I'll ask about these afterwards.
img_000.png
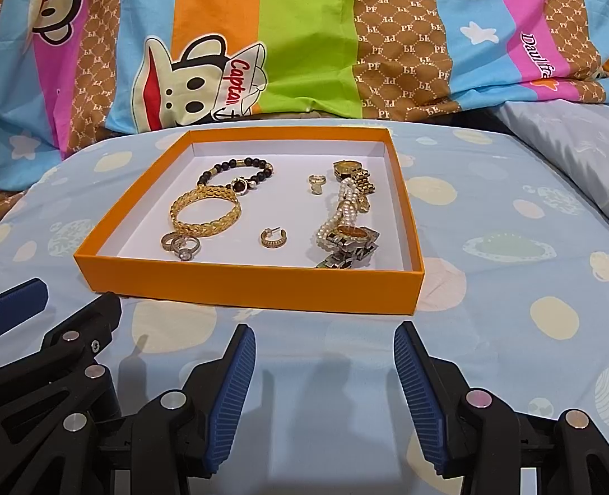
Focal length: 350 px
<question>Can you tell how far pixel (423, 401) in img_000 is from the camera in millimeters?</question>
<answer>80 millimeters.</answer>
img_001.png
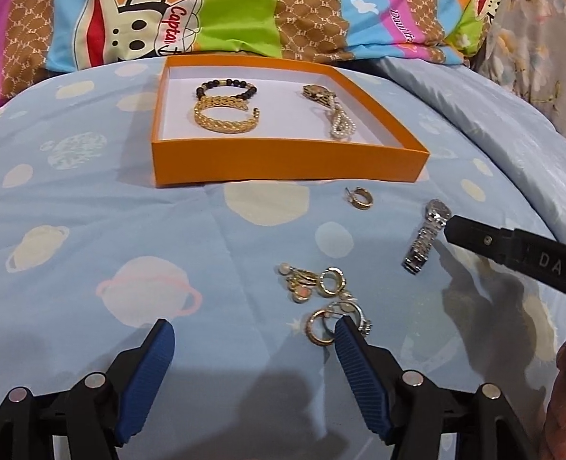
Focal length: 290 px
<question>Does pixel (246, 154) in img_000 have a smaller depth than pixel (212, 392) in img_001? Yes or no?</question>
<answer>No.</answer>
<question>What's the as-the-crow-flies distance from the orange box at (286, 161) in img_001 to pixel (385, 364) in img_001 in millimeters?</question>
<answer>138 millimeters.</answer>
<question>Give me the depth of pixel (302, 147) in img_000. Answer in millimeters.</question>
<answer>341 millimeters.</answer>
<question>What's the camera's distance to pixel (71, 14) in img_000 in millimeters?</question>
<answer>449 millimeters.</answer>
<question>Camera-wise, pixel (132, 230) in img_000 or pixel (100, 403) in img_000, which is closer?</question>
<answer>Pixel (100, 403) in img_000.</answer>
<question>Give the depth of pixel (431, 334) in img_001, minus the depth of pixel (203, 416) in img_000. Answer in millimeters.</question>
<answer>67 millimeters.</answer>
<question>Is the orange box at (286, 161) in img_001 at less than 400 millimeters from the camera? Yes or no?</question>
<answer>Yes.</answer>
